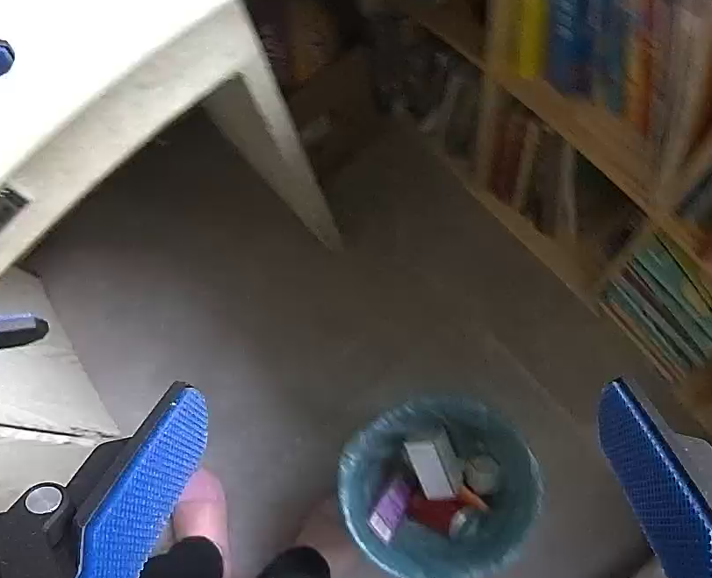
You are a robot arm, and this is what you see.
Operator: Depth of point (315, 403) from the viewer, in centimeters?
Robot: Roughly 95.2 centimeters.
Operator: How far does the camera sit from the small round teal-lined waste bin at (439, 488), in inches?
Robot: It's roughly 30.2 inches from the lens.
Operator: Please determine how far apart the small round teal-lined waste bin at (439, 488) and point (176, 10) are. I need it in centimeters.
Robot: 71.8 centimeters or so.
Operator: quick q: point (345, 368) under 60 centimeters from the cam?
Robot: No
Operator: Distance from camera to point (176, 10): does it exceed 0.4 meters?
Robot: No
